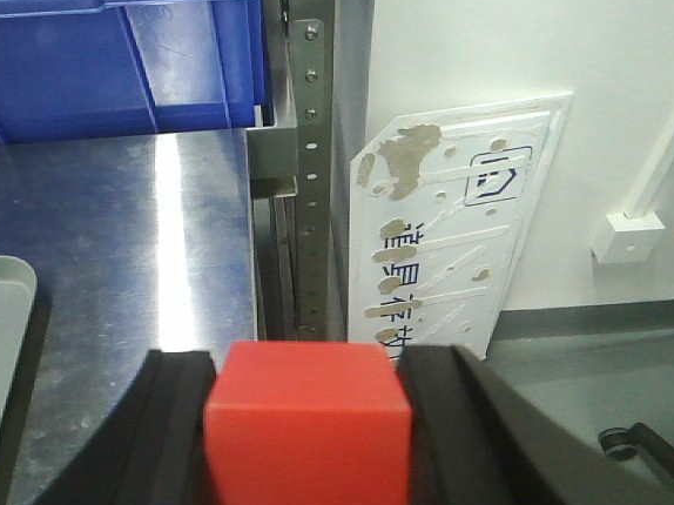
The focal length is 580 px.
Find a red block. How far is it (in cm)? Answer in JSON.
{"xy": [308, 437], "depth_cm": 9.1}
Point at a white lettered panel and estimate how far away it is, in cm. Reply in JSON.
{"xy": [457, 227], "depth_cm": 92.0}
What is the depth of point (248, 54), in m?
0.478
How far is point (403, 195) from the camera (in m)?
0.853
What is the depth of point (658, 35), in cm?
74.8
